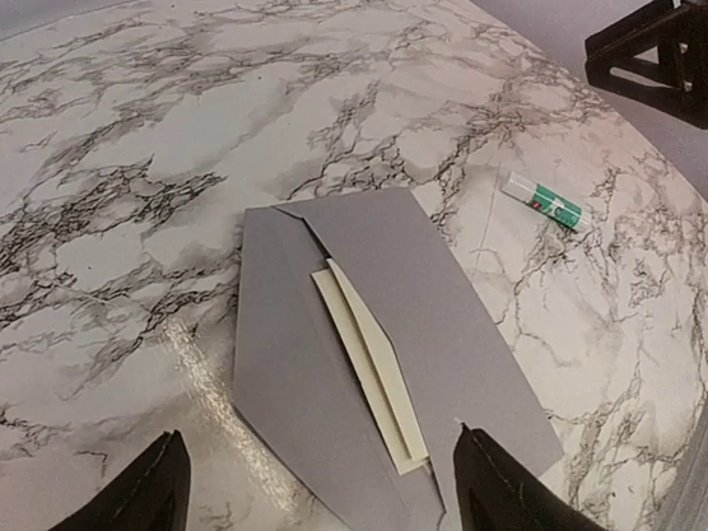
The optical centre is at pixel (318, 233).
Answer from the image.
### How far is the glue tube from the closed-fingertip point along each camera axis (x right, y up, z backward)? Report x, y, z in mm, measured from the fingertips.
165, 91, -231

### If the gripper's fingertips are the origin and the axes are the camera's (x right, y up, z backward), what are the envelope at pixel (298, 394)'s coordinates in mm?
-11, -30, -121

